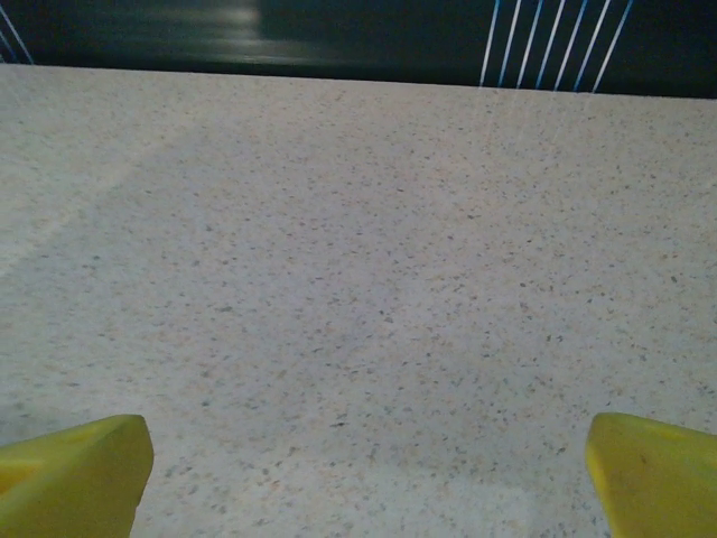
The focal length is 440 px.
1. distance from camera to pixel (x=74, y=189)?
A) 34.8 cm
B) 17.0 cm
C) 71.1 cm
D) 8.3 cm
A
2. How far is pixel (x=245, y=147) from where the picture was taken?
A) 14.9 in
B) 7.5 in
A
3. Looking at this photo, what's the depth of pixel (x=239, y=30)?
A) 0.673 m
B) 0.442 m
B
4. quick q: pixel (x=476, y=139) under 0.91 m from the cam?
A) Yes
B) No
A
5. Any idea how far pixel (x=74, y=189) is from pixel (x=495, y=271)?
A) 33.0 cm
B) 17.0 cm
A
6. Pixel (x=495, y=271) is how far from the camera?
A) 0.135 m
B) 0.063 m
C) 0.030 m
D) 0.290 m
D
